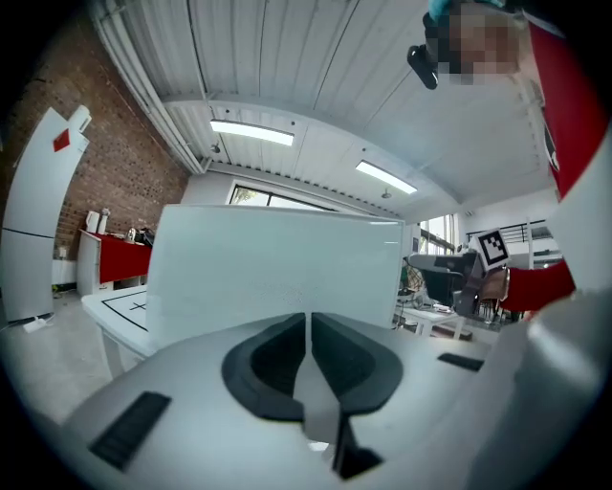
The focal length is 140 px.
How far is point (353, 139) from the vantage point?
154.9 cm

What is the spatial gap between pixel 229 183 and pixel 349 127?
265.1 cm

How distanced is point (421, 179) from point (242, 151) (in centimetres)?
341.2

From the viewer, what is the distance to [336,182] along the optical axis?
297.0 centimetres

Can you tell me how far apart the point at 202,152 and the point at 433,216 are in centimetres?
540.6

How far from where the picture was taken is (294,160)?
249.0 cm

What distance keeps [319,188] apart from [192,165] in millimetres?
2814

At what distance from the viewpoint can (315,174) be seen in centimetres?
283.6

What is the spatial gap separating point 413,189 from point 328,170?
5.202ft

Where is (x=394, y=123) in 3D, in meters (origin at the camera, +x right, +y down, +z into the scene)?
(1.097, -1.507, 1.319)

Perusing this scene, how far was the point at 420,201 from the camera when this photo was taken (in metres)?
2.80

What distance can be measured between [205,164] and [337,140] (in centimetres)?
275.3

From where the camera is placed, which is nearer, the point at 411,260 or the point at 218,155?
the point at 411,260

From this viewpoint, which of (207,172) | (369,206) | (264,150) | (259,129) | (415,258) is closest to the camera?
(415,258)

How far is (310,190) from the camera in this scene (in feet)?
10.54

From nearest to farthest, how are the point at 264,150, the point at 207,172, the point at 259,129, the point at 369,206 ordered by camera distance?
the point at 259,129
the point at 264,150
the point at 207,172
the point at 369,206

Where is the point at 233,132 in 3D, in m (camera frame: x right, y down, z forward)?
(-0.958, -1.478, 1.501)

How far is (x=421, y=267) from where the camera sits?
0.22 m

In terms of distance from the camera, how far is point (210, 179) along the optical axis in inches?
107.64

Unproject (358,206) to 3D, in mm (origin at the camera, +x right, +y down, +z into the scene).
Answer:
(1316, -977, 3498)

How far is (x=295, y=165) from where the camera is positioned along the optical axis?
263.0 centimetres

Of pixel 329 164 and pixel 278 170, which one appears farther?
pixel 278 170

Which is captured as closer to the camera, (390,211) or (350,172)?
(350,172)
